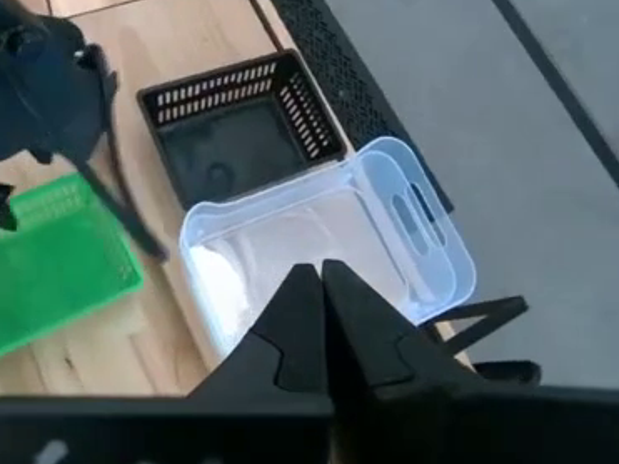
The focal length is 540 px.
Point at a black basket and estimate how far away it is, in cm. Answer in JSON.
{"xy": [244, 131], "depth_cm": 52.6}
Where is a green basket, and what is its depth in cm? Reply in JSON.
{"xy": [34, 276], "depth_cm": 47.6}
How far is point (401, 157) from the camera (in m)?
0.436
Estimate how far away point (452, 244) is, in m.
0.427
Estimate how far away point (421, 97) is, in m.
1.701
